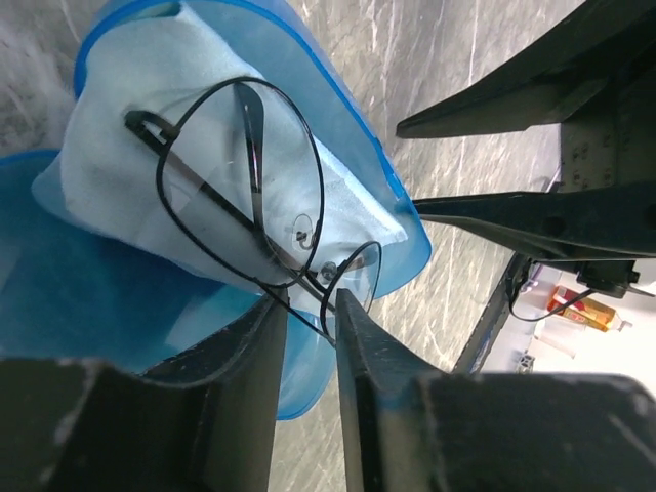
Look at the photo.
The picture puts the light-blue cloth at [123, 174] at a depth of 3.7 inches.
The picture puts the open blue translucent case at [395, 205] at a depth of 6.2 inches.
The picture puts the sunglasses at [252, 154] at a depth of 4.4 inches.
